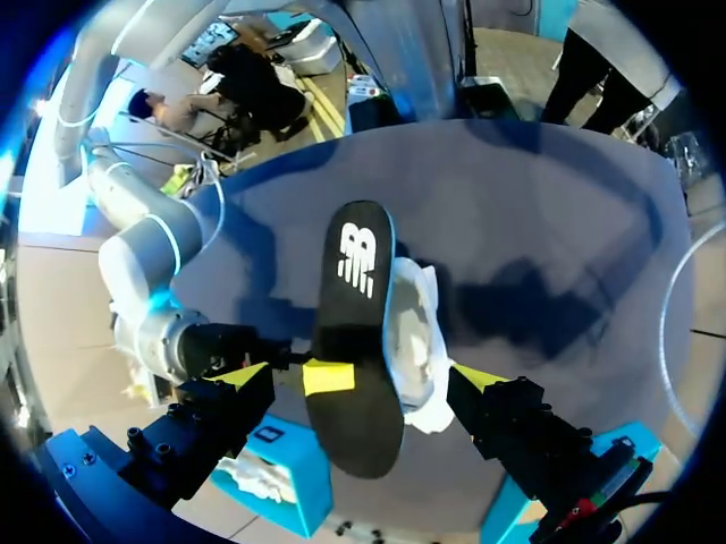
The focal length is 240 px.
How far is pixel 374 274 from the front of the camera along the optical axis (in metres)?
0.184

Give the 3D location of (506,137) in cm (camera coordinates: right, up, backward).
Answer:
(27.2, 26.2, -33.2)

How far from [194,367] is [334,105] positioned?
1.758 metres

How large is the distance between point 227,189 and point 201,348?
0.568 metres

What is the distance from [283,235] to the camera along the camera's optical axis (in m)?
0.495

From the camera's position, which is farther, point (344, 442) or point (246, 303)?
point (246, 303)

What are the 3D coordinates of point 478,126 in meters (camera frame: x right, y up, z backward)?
(0.224, 0.289, -0.352)

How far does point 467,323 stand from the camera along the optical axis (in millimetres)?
357

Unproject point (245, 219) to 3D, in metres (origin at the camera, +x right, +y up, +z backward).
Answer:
(-0.291, 0.147, -0.544)

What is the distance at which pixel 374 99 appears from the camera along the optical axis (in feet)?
2.847

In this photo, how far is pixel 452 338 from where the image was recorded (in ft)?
1.198

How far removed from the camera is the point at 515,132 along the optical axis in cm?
32.4

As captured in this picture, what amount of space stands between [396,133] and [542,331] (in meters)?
0.453

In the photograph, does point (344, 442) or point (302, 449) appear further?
point (302, 449)

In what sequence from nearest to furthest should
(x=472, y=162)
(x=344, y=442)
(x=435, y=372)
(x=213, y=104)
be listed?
(x=344, y=442) < (x=435, y=372) < (x=472, y=162) < (x=213, y=104)

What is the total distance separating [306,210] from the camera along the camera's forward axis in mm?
476

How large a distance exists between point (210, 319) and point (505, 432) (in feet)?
2.365

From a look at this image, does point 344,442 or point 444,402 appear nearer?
point 344,442

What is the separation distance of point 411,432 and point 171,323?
427mm

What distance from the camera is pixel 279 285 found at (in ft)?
1.617

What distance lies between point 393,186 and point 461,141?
0.161 metres

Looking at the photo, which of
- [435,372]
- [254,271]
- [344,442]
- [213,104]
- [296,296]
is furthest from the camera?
[213,104]

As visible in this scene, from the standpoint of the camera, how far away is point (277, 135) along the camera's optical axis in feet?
5.012
